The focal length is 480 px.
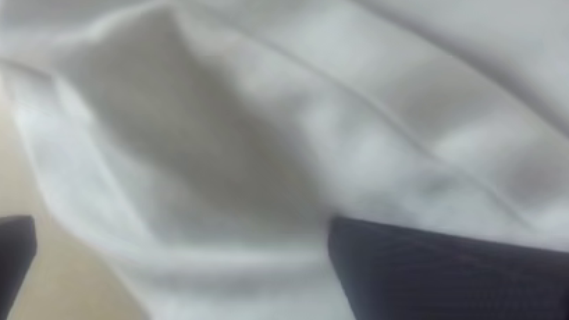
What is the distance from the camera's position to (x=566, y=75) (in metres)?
0.11

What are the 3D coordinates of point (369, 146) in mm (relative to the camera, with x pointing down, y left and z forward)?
(-3, -21, 115)

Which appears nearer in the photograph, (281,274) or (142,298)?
(281,274)

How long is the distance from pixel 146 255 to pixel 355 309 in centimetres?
6.8

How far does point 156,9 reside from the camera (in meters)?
0.13

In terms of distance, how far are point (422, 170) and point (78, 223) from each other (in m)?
0.12

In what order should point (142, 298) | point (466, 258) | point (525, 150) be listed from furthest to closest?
point (142, 298) → point (525, 150) → point (466, 258)

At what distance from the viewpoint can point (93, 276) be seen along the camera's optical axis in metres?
0.17

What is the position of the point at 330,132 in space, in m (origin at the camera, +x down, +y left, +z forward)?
(-0.007, -0.011, 0.118)

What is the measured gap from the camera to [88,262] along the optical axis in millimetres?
174

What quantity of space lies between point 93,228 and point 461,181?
0.12 meters

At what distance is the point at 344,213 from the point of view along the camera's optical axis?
119 mm

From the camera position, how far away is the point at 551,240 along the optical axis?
11.0 cm

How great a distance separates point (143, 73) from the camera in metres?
0.13

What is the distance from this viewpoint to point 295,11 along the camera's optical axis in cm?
12.6

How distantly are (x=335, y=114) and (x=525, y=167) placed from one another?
0.05 m

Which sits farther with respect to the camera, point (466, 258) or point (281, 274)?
point (281, 274)

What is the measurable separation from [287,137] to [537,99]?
0.230 feet

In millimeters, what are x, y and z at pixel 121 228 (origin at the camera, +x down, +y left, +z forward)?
(22, 50, 143)

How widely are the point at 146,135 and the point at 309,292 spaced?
0.06 meters

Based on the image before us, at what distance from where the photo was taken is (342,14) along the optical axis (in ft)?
0.41

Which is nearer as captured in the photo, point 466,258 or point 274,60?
point 466,258

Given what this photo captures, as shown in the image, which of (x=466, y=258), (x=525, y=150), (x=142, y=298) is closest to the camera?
(x=466, y=258)
